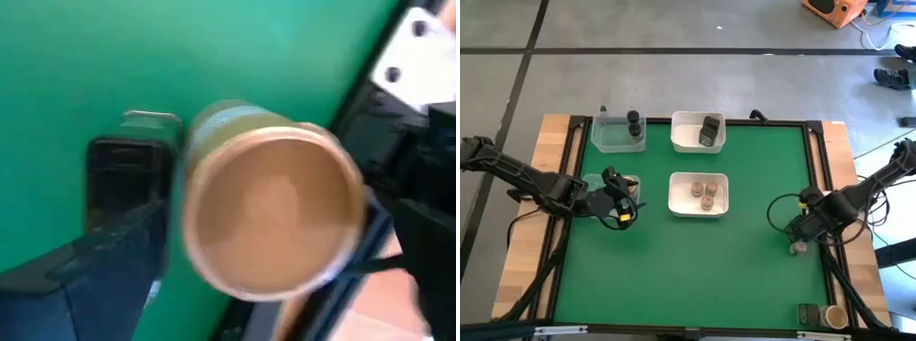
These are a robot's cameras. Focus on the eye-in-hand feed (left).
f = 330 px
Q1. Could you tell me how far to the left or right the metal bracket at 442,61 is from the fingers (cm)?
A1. 10.9 centimetres to the right

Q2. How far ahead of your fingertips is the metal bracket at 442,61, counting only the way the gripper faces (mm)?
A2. roughly 125 millimetres

